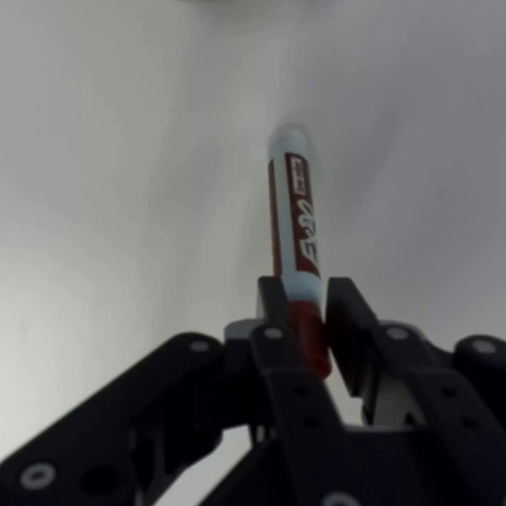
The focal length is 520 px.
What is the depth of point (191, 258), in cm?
25.0
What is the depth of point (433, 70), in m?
0.248
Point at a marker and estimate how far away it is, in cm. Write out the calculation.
Pixel: (294, 244)
Edges: (272, 254), (316, 250)
Apparent span = √((316 − 272)² + (254 − 250)²) = 44 px
Actual span ≈ 1.6 cm
Depth = focal length × actual span ÷ apparent span = 520 × 1.6 ÷ 44 = 18.9 cm
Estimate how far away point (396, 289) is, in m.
0.256
